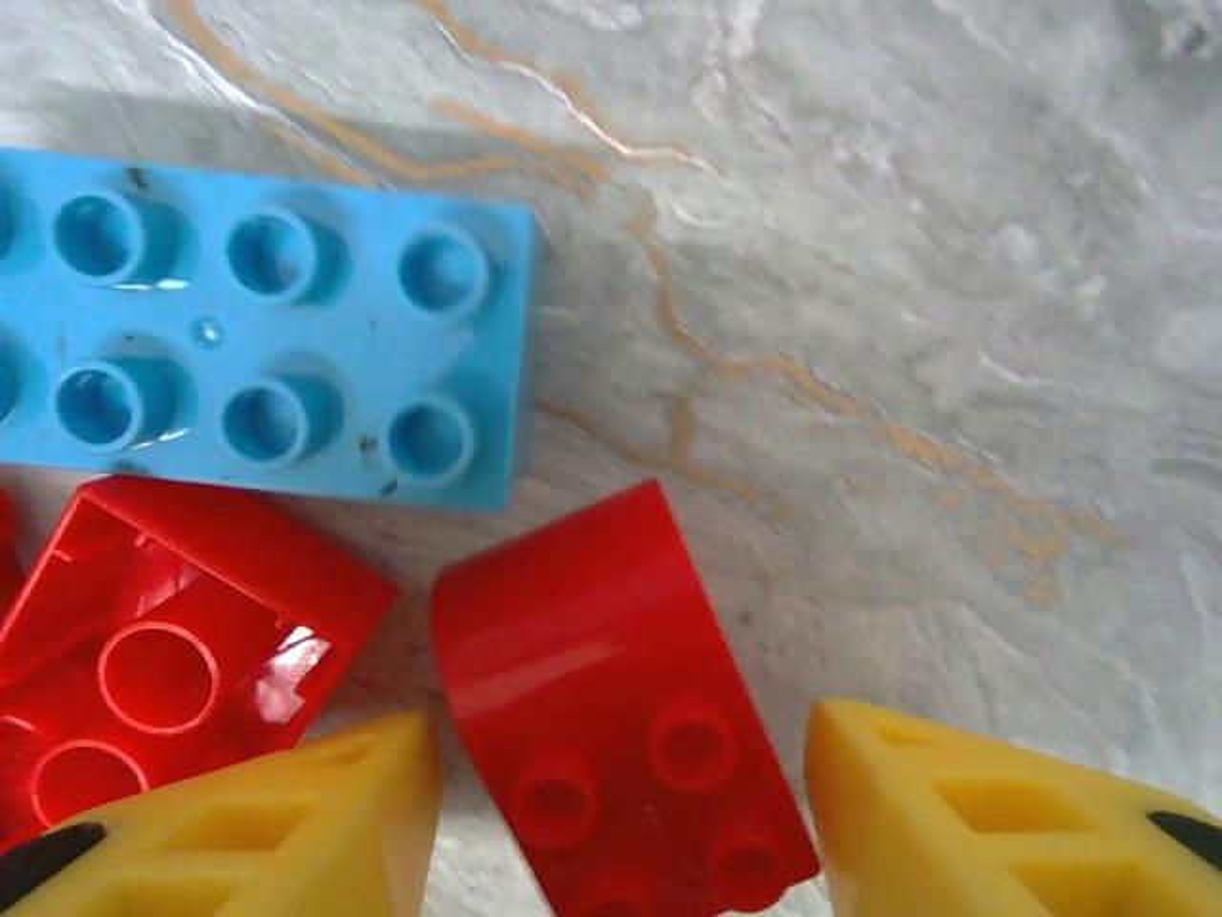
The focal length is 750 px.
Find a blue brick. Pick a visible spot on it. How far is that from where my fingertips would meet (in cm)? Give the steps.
Where the fingertips would meet: pixel (622, 741), depth ≈ 9.3 cm
Blue brick: pixel (260, 333), depth ≈ 7.5 cm
Forward = object depth - fingertip depth = 7.5 - 9.3 = -1.8 cm
Right of the fingertips ≈ -3.7 cm
Down from the fingertips ≈ -4.8 cm
Straight-line distance = √(forward² + right² + down²) = √((-1.8)² + (-3.7)² + (-4.8)²) = 6.3 cm
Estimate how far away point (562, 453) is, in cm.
9.6
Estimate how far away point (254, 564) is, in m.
0.08
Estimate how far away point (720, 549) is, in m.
0.10
